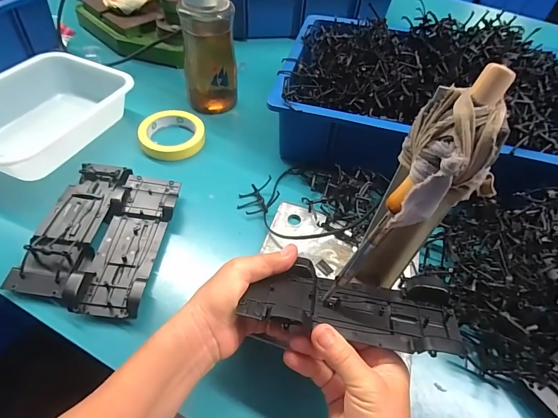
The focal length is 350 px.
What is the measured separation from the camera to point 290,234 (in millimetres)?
461

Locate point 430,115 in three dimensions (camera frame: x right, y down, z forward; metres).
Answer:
(0.110, -0.068, 0.251)

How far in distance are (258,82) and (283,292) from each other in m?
0.505

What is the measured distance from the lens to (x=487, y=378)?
36.2cm

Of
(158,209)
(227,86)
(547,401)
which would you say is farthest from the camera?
(227,86)

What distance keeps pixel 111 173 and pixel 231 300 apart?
29.0 centimetres

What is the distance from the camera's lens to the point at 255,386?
1.133 feet

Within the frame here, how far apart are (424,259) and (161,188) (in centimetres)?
35.8

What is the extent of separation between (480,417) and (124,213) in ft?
1.493

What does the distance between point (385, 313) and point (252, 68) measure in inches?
23.22

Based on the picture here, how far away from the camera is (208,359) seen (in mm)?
297

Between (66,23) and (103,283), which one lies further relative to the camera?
(66,23)

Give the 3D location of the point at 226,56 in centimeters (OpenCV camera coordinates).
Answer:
(-8.6, -25.0, 57.2)

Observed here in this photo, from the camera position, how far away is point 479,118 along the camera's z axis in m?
0.222

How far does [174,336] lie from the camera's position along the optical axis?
0.947 ft

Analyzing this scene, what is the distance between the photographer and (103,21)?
733 mm

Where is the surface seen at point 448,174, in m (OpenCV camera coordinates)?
(0.111, -0.023, 0.228)

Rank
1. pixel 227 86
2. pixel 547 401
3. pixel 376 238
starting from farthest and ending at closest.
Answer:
pixel 227 86, pixel 547 401, pixel 376 238

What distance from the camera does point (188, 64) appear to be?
1.882ft

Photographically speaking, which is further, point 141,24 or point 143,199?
point 141,24

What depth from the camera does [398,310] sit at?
32.3cm

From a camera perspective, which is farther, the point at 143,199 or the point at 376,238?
the point at 143,199

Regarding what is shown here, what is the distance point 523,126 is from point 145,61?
26.36 inches
